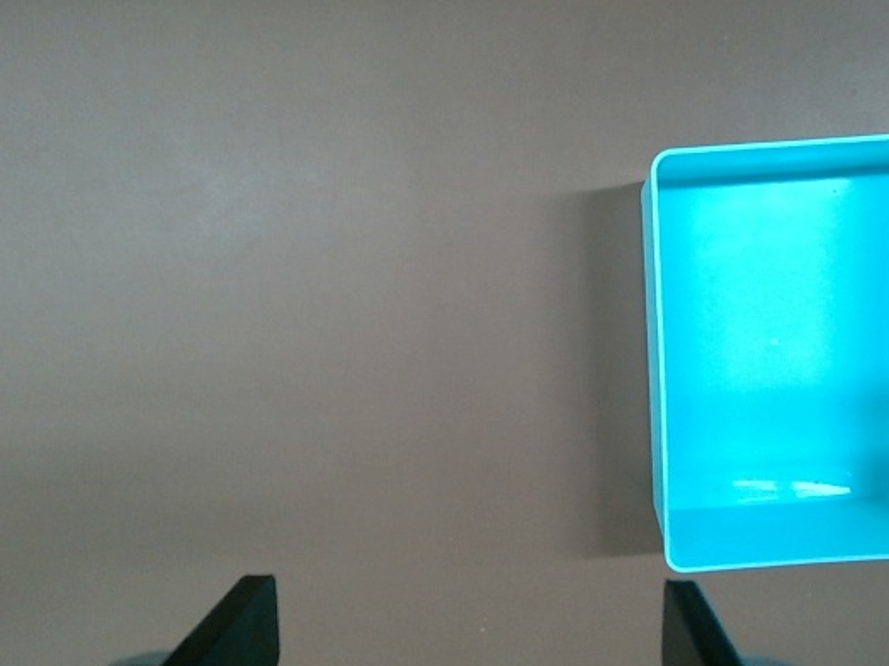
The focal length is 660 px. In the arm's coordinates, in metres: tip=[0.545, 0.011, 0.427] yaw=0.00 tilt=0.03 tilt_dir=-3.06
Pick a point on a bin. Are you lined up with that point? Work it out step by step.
Bin: pixel (653, 352)
Going straight down, the gripper lands at: (518, 364)
Error right in the image ≈ 0.114 m
Error up in the image ≈ 0.014 m
Image right, in the arm's axes = (cos(yaw), sin(yaw)) = (cos(0.00), sin(0.00)) = (1.000, 0.000)
Image up, in the arm's axes = (-sin(yaw), cos(yaw)) = (0.000, 1.000)
Move = error right × image right + error up × image up = 0.114 × (1.000, 0.000) + 0.014 × (0.000, 1.000) = (0.114, 0.014) m
Goal = tip + move = (0.545, 0.011) + (0.114, 0.014) = (0.659, 0.025) m
Distance to move = √(0.114² + 0.014²) = 0.115 m
Lined up (within 0.02 m)? 0.115 ≥ 0.02, so no
